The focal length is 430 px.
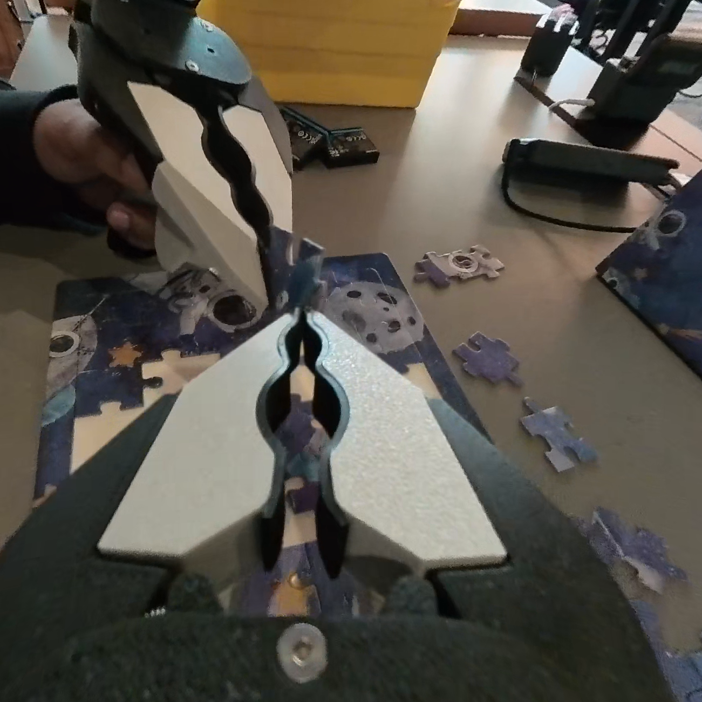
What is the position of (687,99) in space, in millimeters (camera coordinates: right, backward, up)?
(1864, -2691, 1411)

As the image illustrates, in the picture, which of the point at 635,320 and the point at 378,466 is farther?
the point at 635,320

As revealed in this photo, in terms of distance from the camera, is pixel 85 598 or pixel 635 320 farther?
pixel 635 320

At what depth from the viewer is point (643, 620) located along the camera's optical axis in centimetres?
19.4

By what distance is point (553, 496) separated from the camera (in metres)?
0.222

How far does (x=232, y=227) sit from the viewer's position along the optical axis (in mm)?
159

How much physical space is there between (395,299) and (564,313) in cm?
11.7

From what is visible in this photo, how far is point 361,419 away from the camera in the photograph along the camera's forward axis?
0.090 metres

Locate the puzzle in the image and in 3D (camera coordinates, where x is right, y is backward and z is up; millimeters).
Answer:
(488, 356), at (80, -272, -4)

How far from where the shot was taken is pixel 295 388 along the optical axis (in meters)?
0.231

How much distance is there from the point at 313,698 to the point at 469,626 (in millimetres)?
20

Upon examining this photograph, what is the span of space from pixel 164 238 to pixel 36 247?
0.452 feet

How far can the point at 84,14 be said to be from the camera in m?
0.173

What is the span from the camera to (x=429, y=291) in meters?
0.302

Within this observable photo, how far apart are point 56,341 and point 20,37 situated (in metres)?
1.828

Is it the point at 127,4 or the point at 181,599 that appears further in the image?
the point at 127,4

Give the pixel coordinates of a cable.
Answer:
(545, 218)

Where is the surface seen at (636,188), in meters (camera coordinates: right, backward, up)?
(0.268, -0.449, 0.154)

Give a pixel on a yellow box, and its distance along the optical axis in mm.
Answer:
(336, 42), 406 mm

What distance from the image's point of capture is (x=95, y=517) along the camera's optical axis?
0.065m
